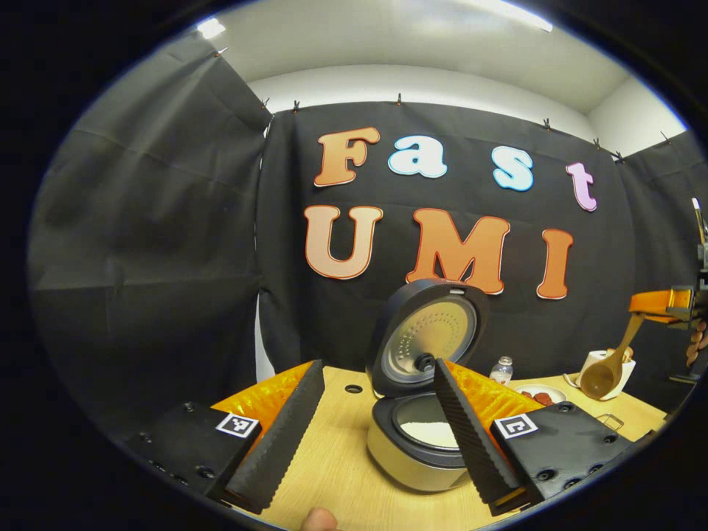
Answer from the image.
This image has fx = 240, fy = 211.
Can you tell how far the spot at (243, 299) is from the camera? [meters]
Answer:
The spot at (243, 299) sits about 0.889 m away.
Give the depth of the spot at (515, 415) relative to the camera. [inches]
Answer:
That's 2.4 in.
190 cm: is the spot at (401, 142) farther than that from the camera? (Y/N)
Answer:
N.
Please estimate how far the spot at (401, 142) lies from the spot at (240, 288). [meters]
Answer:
~0.941 m
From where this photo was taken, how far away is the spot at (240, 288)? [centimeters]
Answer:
The spot at (240, 288) sits about 87.7 cm away.
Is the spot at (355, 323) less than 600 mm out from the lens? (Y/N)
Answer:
N.
